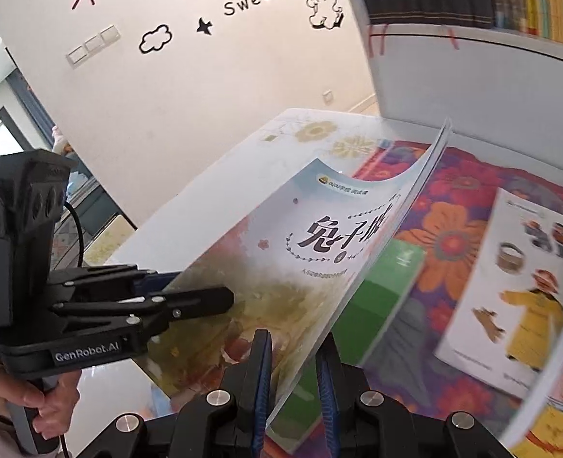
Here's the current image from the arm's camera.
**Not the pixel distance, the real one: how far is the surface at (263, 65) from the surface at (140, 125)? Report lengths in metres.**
The distance separating the surface at (263, 65) and the surface at (140, 125) is roughly 0.78m.

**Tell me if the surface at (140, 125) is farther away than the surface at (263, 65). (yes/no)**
no

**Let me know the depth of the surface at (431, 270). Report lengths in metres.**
The surface at (431, 270) has a depth from the camera of 0.27m.

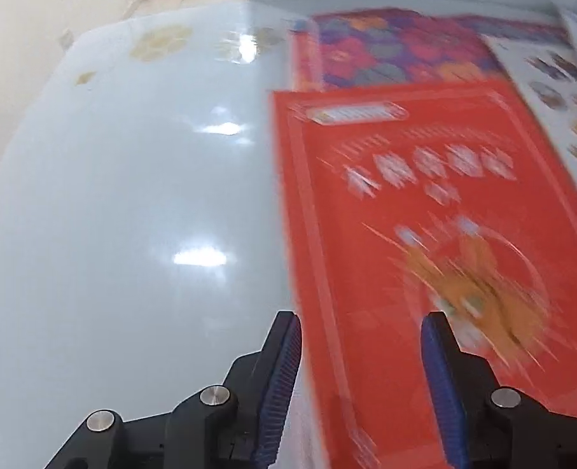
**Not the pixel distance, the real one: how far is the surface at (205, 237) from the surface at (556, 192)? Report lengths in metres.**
The distance separating the surface at (205, 237) and the surface at (556, 192) is roughly 0.23m.

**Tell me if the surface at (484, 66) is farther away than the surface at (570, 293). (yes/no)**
yes

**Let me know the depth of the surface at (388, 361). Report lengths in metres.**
The surface at (388, 361) has a depth from the camera of 0.15m.

